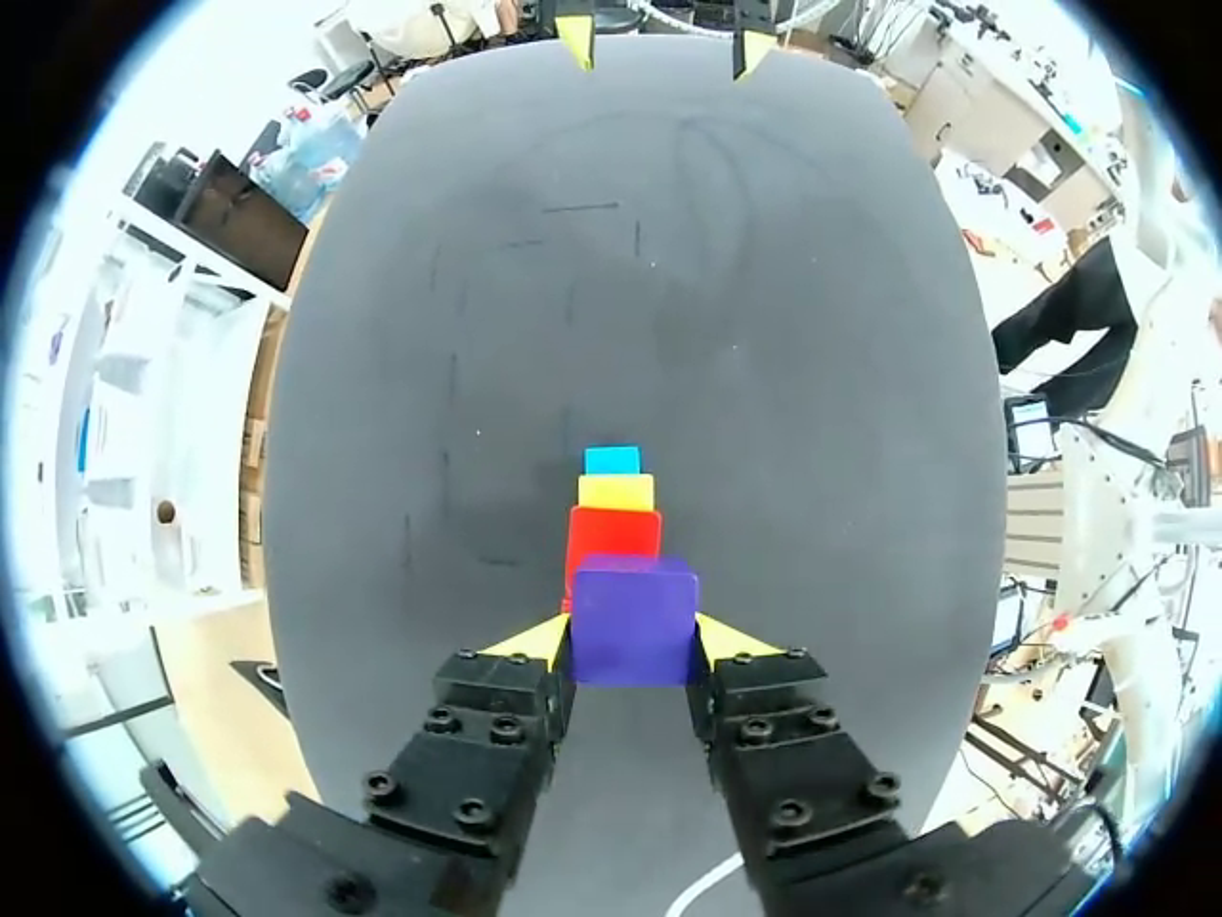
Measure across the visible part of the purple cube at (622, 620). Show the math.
Physical span ≈ 3.0 cm
Endpoints: (571, 620), (694, 620)
Span in pixels = 694 - 571 = 123 px
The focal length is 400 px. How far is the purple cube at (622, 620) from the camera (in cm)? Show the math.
Depth = focal length × physical span / span in pixels = 400 × 3.0 / 123 = 9.8 cm
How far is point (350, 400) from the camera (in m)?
0.263
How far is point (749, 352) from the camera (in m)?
0.258
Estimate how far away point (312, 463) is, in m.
0.260
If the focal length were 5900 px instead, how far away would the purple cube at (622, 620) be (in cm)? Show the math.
Depth = focal length × physical span / span in pixels = 5900 × 3.0 / 123 = 143.9 cm
